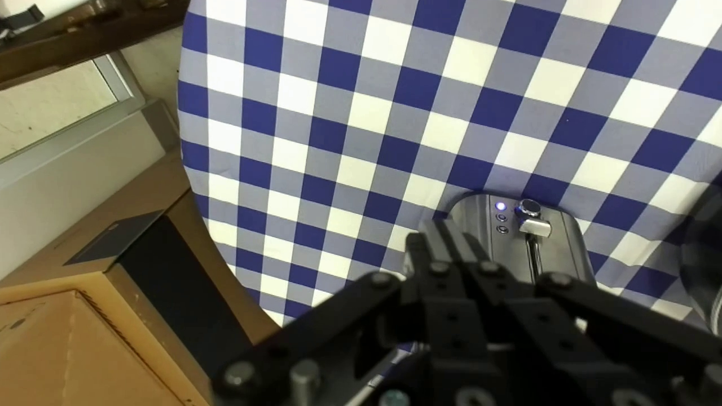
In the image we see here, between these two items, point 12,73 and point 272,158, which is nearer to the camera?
point 272,158

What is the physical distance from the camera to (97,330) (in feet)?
2.50

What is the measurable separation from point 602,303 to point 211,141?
20.37 inches

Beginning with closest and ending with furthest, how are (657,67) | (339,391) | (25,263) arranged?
(339,391)
(657,67)
(25,263)

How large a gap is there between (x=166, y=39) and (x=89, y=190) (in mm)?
609

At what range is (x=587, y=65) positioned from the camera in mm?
406

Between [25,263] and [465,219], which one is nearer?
[465,219]

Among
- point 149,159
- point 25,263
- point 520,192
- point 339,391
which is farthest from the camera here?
point 149,159

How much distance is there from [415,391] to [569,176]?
1.480 ft

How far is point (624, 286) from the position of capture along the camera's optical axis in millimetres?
532

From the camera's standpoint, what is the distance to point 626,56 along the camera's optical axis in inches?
15.56

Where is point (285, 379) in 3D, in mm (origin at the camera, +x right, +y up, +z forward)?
(-16, -35, 84)

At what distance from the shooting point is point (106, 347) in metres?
0.77

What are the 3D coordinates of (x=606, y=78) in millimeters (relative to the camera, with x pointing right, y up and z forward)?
(240, 127, 408)

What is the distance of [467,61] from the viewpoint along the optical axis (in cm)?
42.7

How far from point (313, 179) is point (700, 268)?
1.446 feet

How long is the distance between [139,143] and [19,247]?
0.55 meters

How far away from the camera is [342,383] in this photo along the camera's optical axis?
0.332ft

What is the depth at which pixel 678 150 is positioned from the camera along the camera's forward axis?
1.412ft

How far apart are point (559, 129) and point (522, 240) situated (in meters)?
0.13

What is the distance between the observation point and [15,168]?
1204mm

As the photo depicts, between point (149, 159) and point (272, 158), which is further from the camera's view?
point (149, 159)

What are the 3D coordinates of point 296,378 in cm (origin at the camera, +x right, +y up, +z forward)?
(-1.4, -3.5, 8.5)
